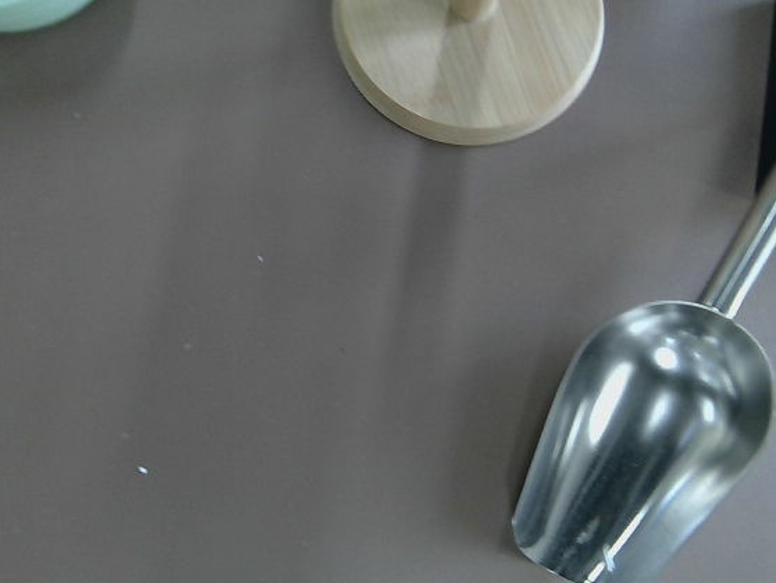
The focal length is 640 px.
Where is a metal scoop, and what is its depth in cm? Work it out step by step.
Pixel: (658, 419)
Edge pixels: (612, 321), (772, 401)
Apparent size = sqrt((772 - 612)**2 + (401 - 321)**2) = 179 px
Real size ~ 8.1 cm
Distance from the camera = focal length * real size / apparent size = 640 * 8.1 / 179 = 29.0 cm
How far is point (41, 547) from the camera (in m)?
0.308
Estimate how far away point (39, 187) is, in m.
0.331
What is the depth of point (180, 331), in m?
0.326
